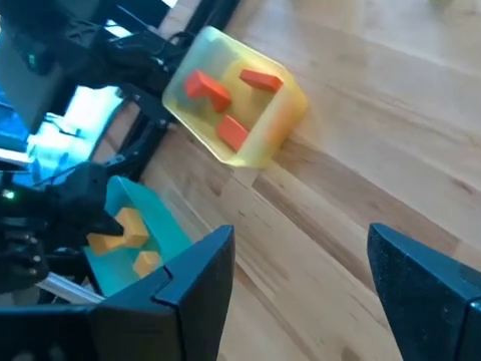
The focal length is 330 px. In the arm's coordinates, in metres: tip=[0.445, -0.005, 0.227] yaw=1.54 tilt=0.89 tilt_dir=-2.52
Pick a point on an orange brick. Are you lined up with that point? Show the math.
Orange brick: at (201, 85)
Where the gripper would land if it went straight down: (441, 265)
Offset right in the picture: about -0.244 m
Offset up in the picture: about 0.237 m
Picture right, in the arm's axes = (cos(yaw), sin(yaw)) = (cos(1.54), sin(1.54)) = (0.031, 1.000)
Picture up, in the arm's axes = (-sin(yaw), cos(yaw)) = (-1.000, 0.031)
Move = offset right * picture right + offset up * picture up = -0.244 * (0.031, 1.000) + 0.237 * (-1.000, 0.031) = (-0.245, -0.237) m
New position = tip + move = (0.445, -0.005) + (-0.245, -0.237) = (0.200, -0.242) m
Length of the move = sqrt((-0.245)^2 + (-0.237)^2) = 0.341 m
Lined up (within 0.02 m)? 0.341 >= 0.02, so no
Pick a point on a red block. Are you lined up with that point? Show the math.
Red block: at (264, 81)
Where the gripper would land if it went straight down: (441, 265)
Offset right in the picture: about -0.164 m
Offset up in the picture: about 0.228 m
Picture right, in the arm's axes = (cos(yaw), sin(yaw)) = (cos(1.54), sin(1.54)) = (0.031, 1.000)
Picture up, in the arm's axes = (-sin(yaw), cos(yaw)) = (-1.000, 0.031)
Move = offset right * picture right + offset up * picture up = -0.164 * (0.031, 1.000) + 0.228 * (-1.000, 0.031) = (-0.233, -0.157) m
New position = tip + move = (0.445, -0.005) + (-0.233, -0.157) = (0.212, -0.162) m
Length of the move = sqrt((-0.233)^2 + (-0.157)^2) = 0.281 m
Lined up (within 0.02 m)? 0.281 >= 0.02, so no
